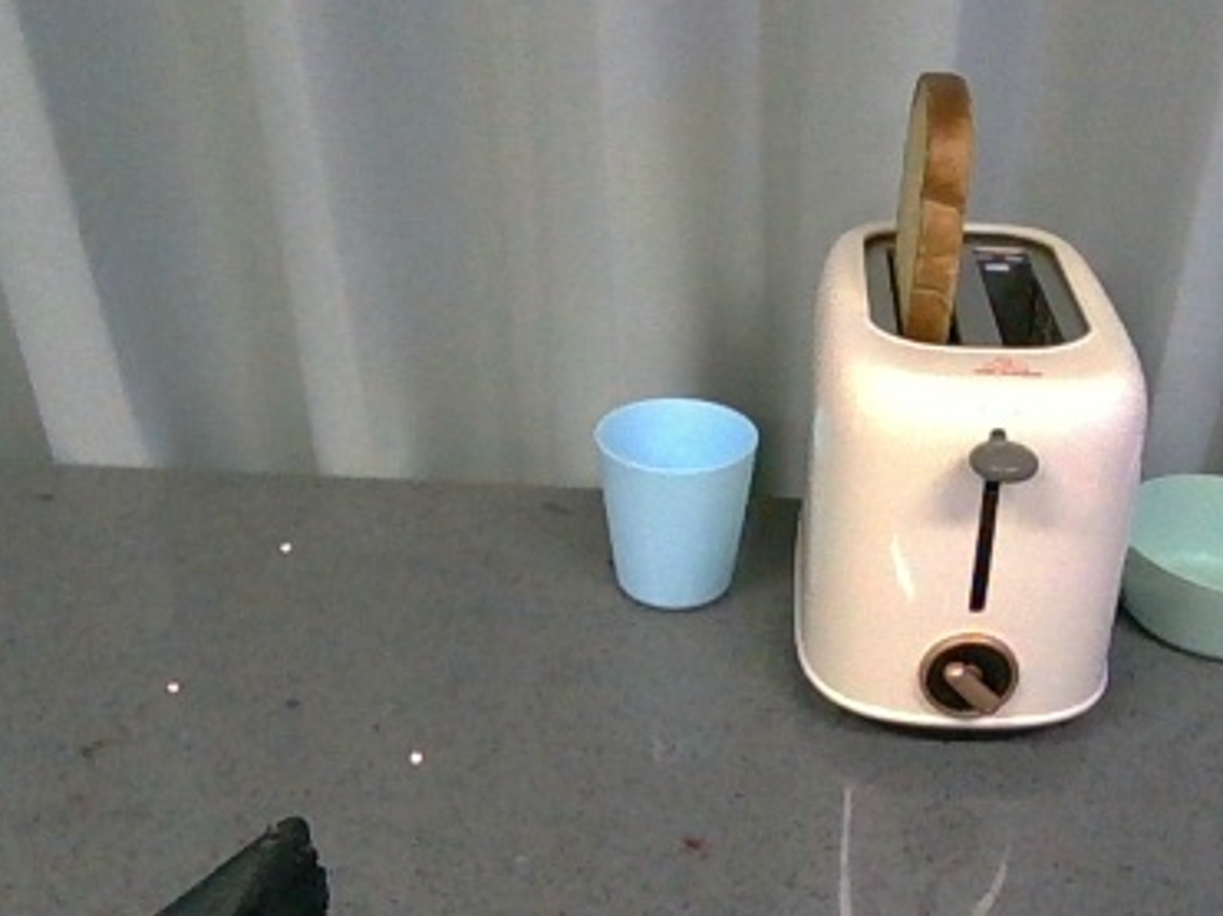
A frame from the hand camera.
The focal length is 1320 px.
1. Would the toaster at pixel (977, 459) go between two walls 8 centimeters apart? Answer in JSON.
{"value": false}
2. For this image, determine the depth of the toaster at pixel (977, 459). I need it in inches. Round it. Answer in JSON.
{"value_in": 19}
